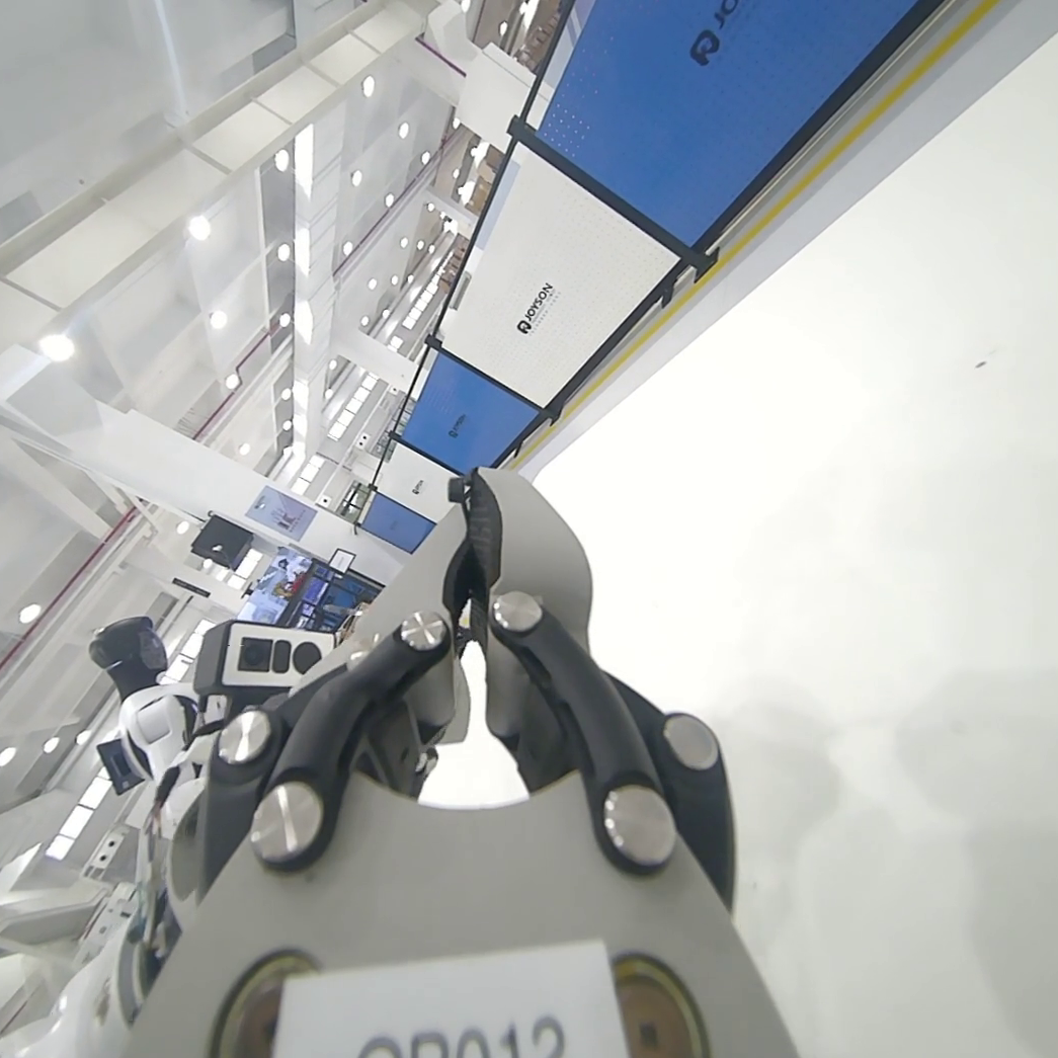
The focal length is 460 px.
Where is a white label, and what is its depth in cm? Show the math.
Location: (542, 1007)
Opposite edges: (280, 1005), (617, 1005)
Size in the image = 617 - 280 = 337 px
Actual size ~ 3.3 cm
Distance from the camera = focal length * actual size / size in the image = 460 * 3.3 / 337 = 4.5 cm
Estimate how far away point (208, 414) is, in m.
5.708
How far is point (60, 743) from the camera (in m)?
5.375
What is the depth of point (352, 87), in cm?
476.8
